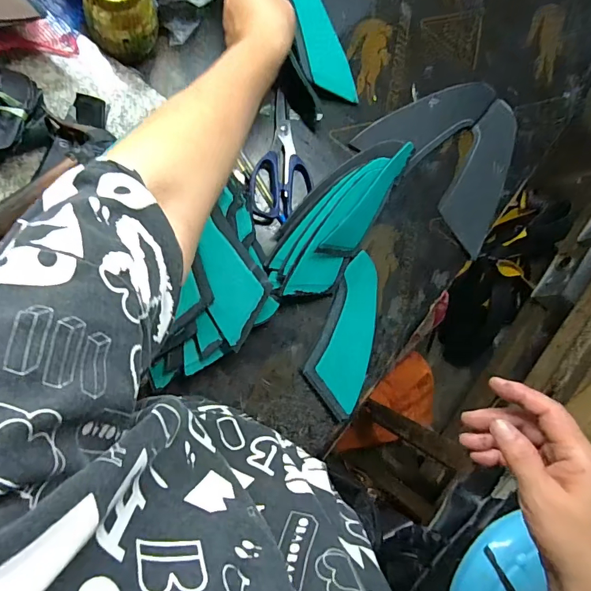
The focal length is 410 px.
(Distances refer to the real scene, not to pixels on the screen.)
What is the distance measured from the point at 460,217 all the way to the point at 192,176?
15.05 inches

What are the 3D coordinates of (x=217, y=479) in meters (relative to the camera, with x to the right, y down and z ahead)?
(-0.049, 0.114, 0.250)

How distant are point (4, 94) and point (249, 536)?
0.440 m

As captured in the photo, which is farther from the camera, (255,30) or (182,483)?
(255,30)

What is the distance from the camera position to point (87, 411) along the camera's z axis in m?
0.154

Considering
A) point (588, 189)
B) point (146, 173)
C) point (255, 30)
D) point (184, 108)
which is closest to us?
point (146, 173)

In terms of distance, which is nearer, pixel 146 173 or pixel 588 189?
pixel 146 173

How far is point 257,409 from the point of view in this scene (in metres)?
0.472

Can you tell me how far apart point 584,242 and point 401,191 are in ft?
3.060

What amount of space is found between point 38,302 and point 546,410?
0.326 m

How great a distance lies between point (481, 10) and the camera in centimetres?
57.7

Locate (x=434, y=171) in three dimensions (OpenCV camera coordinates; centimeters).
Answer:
(17.3, -15.7, 54.9)

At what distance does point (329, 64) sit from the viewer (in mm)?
504

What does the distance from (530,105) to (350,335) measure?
39.9 cm

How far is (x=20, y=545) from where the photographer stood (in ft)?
0.358

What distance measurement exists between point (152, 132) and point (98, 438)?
194 millimetres

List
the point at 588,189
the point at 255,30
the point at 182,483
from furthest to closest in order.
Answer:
the point at 588,189 > the point at 255,30 > the point at 182,483

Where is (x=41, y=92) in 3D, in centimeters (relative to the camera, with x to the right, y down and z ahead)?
(-26.4, -21.0, 40.7)

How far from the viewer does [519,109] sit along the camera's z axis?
0.586m

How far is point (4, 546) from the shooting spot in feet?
0.345

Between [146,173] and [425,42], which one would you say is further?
[425,42]

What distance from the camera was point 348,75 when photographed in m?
0.514

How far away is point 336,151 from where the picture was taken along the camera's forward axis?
0.514 meters
